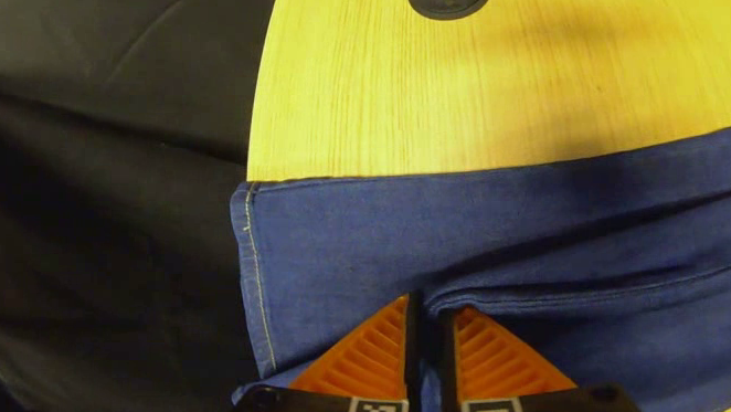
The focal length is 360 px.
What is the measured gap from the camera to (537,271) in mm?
143

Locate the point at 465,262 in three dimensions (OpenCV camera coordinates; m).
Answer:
(0.047, 0.031, 0.162)

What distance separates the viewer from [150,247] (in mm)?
505

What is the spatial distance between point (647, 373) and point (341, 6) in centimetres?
33.8

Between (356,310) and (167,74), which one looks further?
(167,74)

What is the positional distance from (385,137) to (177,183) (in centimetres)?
47.5

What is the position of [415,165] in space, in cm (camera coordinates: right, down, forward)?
(2.8, -2.6, 19.7)

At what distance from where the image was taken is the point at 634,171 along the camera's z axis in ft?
0.443

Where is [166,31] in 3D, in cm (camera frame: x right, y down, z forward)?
(-26.3, -22.8, 34.0)

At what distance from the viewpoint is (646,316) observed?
0.124 m

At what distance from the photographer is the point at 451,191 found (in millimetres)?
167

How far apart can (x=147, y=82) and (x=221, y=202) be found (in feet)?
0.953

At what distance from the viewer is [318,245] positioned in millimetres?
192

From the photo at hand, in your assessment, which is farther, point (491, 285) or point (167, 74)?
point (167, 74)

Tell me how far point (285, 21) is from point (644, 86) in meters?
0.270

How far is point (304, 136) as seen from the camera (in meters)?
0.228

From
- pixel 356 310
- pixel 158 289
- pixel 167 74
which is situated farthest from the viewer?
pixel 158 289

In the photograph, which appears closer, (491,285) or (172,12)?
(491,285)

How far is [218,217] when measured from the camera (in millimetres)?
624

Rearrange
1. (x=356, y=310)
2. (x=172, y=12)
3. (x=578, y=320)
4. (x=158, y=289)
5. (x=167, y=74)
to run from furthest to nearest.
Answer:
(x=158, y=289) > (x=167, y=74) > (x=172, y=12) > (x=356, y=310) > (x=578, y=320)

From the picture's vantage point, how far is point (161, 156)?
508 mm

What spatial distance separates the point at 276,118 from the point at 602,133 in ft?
0.692

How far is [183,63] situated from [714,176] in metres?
0.561
